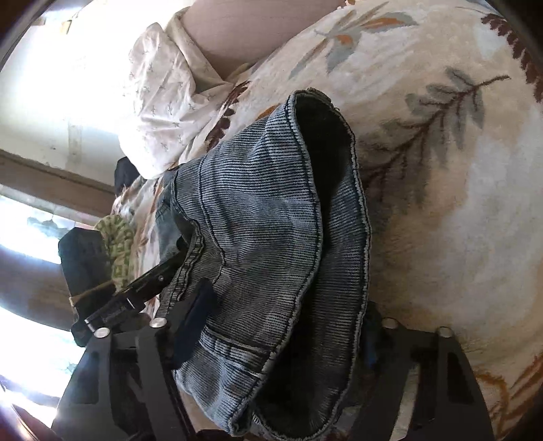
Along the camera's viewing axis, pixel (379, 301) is 90mm out.
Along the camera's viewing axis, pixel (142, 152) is 419mm out.
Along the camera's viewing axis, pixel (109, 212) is 1073mm out.
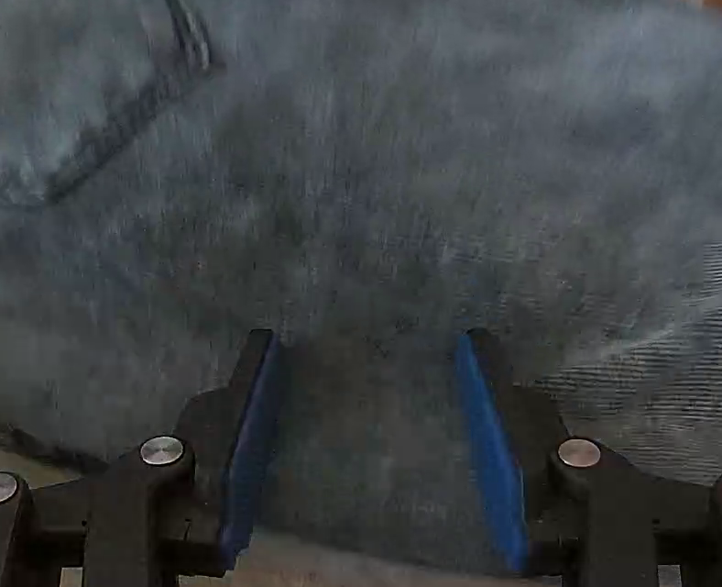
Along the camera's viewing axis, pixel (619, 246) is 124mm out.
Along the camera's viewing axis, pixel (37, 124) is 127mm out.
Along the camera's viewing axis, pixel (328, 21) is 142mm out.
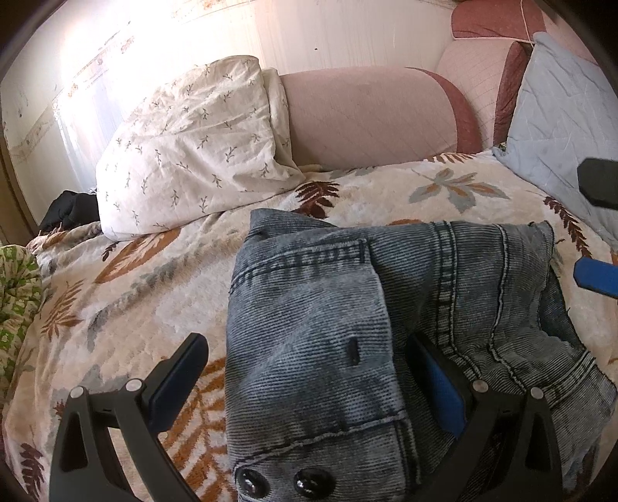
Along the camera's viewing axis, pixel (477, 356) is 94mm out.
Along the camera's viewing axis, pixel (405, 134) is 365mm out.
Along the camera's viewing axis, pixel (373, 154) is 380mm out.
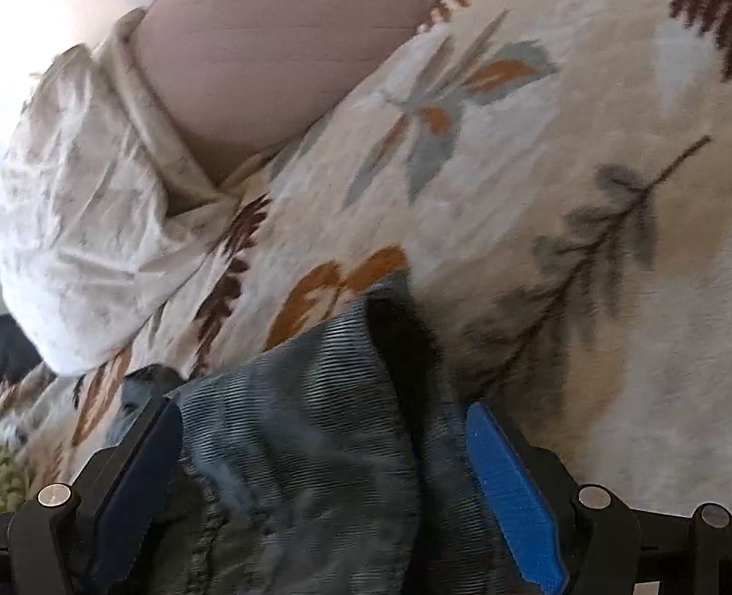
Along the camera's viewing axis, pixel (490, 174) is 230mm out.
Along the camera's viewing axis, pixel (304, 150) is 402mm out.
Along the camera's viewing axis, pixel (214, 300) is 366mm out.
